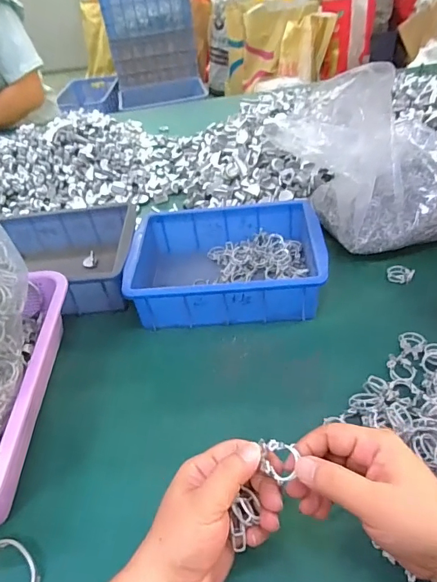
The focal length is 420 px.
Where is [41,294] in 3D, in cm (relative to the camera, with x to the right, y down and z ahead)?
(-21.9, 0.5, 51.7)

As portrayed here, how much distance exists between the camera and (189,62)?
8.015 feet

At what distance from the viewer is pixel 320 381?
46.4cm

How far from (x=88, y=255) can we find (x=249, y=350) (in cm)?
30.8

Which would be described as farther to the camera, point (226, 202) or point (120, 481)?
point (226, 202)

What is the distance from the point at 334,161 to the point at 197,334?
307 millimetres

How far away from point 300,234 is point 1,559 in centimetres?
49.6

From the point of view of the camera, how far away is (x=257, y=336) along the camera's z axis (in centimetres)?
50.6

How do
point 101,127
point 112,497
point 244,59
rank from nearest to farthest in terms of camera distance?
point 112,497, point 101,127, point 244,59

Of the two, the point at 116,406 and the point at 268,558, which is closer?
the point at 268,558

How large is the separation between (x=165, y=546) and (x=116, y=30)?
2.615 metres

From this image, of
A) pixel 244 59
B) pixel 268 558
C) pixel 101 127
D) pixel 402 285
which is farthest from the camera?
pixel 244 59

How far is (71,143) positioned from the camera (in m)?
0.789

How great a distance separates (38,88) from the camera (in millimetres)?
1079

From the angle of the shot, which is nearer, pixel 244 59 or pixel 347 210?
pixel 347 210

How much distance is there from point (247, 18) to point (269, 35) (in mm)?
181

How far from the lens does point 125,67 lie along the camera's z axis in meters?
2.422

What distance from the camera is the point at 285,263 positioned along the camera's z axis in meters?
0.549

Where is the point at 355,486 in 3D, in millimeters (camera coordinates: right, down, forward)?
(83, 119, 254)

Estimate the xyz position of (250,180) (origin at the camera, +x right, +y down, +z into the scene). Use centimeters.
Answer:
(5.4, -18.4, 69.7)

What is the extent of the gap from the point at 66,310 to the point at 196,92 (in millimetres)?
2300

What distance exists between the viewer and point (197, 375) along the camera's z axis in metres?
0.476

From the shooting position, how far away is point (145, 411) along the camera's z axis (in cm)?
44.8
